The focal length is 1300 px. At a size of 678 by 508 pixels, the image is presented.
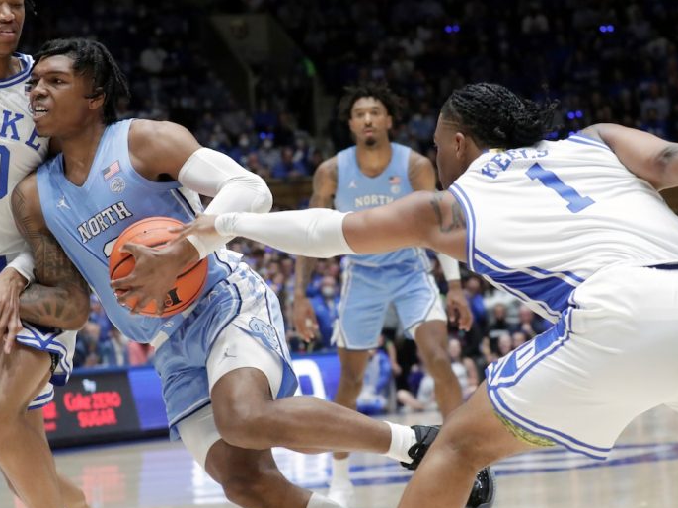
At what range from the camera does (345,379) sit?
26.0 ft

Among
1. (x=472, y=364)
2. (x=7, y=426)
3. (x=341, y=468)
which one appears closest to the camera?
(x=7, y=426)

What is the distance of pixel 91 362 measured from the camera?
1427cm

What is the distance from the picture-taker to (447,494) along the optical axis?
360cm

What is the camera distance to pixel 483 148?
3969 millimetres

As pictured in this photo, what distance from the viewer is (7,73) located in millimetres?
5025

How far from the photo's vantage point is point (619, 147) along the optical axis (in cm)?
388

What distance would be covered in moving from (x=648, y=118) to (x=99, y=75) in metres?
18.1

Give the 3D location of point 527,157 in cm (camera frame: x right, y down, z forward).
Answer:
(55, -28, 377)

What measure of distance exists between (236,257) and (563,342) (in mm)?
1705

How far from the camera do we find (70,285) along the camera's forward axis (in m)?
4.70

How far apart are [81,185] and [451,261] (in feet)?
13.8

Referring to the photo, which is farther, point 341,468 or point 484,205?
point 341,468

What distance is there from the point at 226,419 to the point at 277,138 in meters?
19.6

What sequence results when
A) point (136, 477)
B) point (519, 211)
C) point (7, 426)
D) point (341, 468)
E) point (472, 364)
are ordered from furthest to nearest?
point (472, 364) > point (136, 477) > point (341, 468) > point (7, 426) > point (519, 211)

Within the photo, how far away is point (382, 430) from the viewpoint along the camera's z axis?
4328 millimetres

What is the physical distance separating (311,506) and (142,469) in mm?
6581

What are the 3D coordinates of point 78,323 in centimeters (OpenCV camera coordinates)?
(-95, 25, 469)

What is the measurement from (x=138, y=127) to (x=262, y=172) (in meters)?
17.3

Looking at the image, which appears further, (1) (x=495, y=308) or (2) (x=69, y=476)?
(1) (x=495, y=308)

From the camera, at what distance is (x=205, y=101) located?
78.9 ft

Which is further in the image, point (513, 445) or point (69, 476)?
point (69, 476)

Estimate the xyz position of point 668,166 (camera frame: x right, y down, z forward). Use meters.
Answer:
(0.94, -0.25, 3.72)
